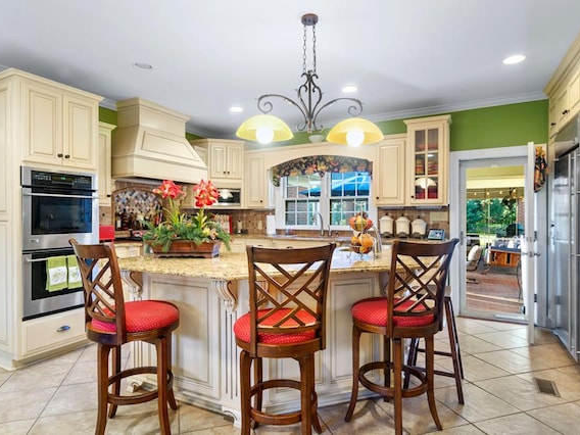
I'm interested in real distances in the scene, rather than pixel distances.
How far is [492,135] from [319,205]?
2.45 metres

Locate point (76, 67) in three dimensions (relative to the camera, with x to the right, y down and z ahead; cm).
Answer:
(-198, -138, 331)

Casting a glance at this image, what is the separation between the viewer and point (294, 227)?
19.0ft

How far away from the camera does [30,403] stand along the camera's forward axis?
2393 mm

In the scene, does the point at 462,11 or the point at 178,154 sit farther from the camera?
the point at 178,154

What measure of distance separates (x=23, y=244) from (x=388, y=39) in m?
3.36

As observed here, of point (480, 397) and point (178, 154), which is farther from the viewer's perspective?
point (178, 154)

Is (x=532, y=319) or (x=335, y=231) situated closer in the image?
(x=532, y=319)

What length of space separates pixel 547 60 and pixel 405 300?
2827 mm

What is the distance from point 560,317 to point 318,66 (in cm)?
343

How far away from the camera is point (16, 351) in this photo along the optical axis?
288cm

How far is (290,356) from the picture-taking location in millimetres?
1721

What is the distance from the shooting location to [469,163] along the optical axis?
15.0ft

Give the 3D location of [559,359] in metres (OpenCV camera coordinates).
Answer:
(2.32, 1.23, 3.20)

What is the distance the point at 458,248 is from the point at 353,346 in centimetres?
303

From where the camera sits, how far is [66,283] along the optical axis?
126 inches

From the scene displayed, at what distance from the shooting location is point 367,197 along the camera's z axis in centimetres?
530

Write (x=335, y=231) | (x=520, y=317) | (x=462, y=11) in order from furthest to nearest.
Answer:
(x=335, y=231) → (x=520, y=317) → (x=462, y=11)

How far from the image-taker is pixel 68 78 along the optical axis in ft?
11.6

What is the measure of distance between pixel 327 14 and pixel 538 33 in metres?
1.67

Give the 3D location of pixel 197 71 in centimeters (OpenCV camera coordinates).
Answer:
(-89, -140, 347)

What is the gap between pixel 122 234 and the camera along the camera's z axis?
4.64 m

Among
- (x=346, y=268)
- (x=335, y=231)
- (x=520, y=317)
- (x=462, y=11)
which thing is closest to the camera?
(x=346, y=268)
